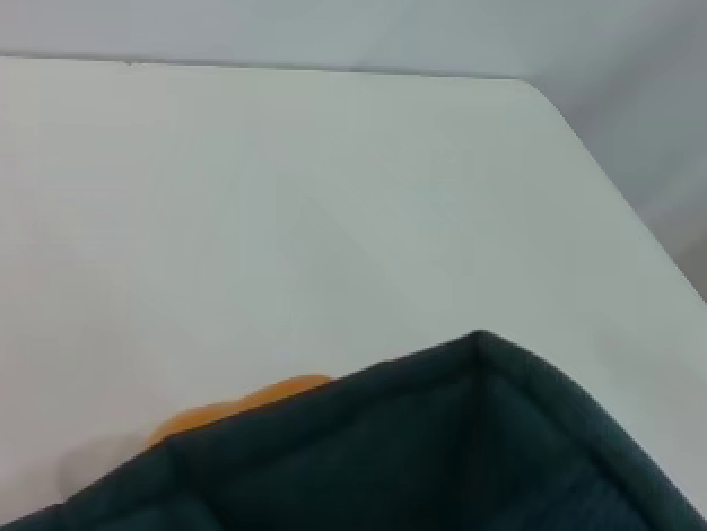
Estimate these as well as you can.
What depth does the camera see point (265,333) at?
Point (265,333) sits 53.3 centimetres from the camera.
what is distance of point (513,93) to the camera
The range from the camera to point (513,93) is 86.0 centimetres.
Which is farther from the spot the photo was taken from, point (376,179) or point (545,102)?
When point (376,179) and point (545,102) are compared by camera distance, the farther is point (545,102).
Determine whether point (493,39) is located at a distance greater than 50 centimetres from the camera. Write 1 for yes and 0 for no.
1
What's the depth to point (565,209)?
As far as I can tell, point (565,209) is 80.4 centimetres from the camera.
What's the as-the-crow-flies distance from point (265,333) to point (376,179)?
The vector from point (265,333) to point (376,179) has a length of 15.9 centimetres.
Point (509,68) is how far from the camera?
The image puts point (509,68) at a depth of 84.6 centimetres.
